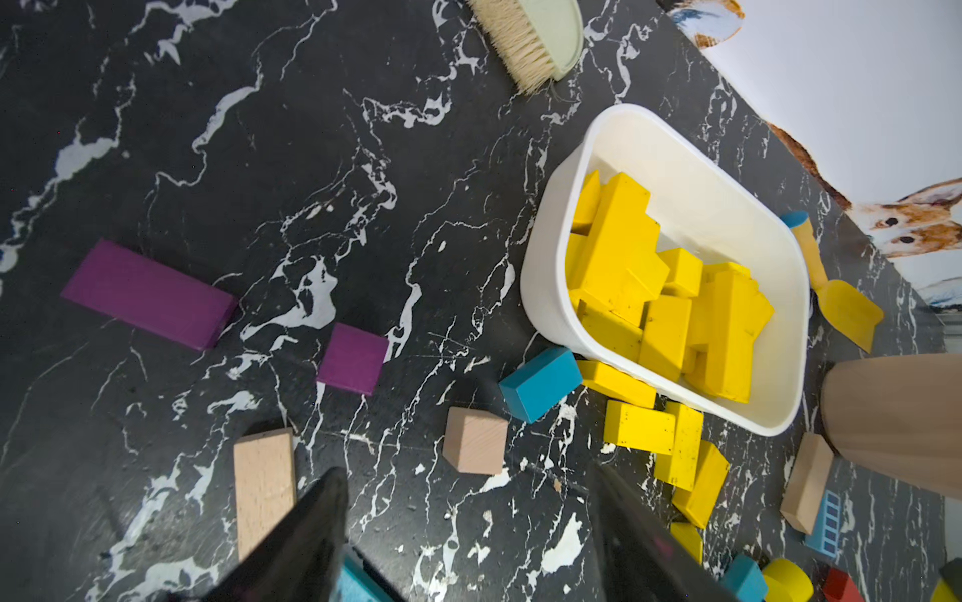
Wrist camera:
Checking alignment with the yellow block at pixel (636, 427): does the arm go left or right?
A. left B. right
B
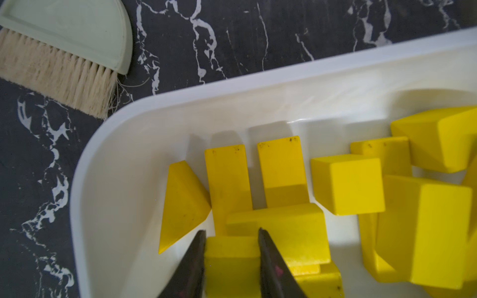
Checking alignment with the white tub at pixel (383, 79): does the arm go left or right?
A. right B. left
A
